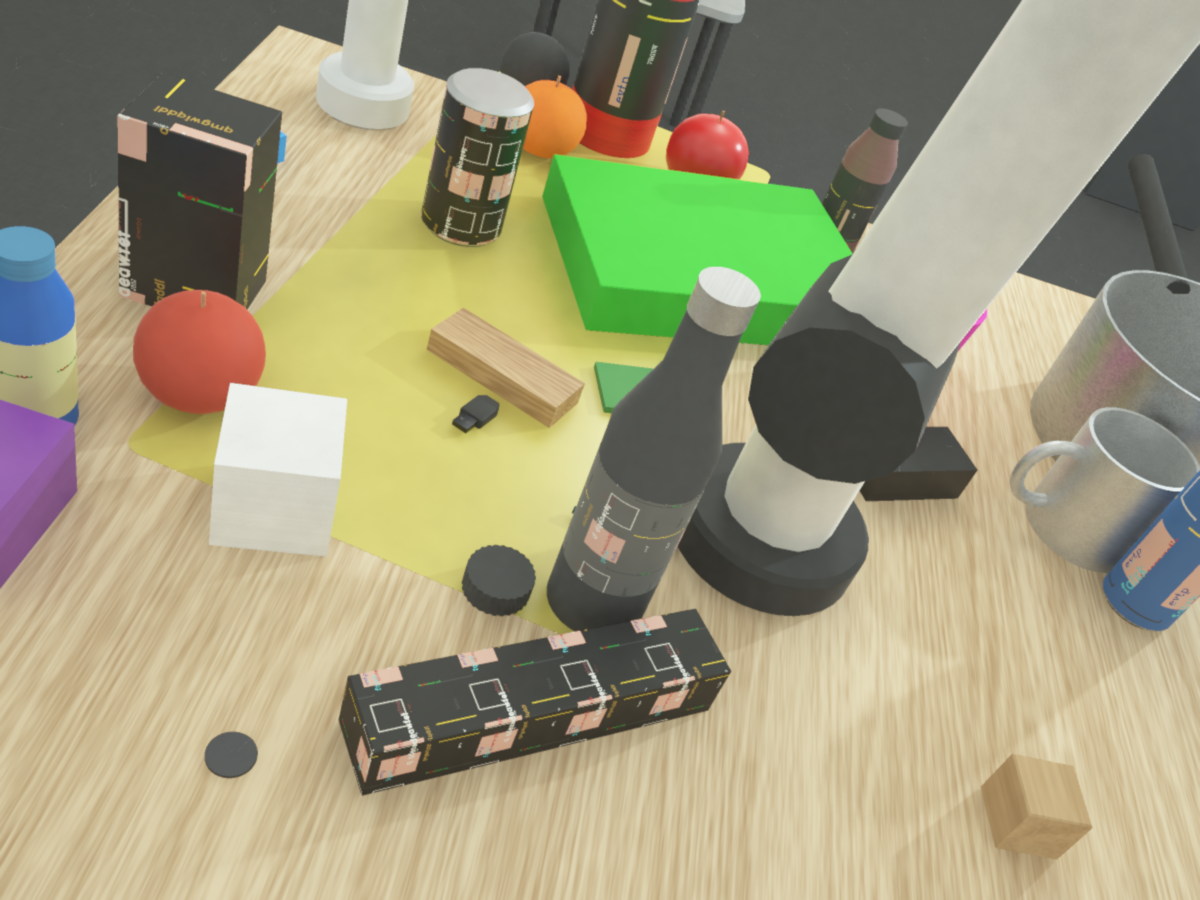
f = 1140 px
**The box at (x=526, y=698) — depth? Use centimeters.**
~56.1 cm.

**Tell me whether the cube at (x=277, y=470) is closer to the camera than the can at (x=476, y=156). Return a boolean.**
True

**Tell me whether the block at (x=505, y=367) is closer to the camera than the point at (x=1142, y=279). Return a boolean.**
True

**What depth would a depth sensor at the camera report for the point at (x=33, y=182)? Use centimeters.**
~207.7 cm.

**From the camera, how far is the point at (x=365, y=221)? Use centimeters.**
~88.7 cm.

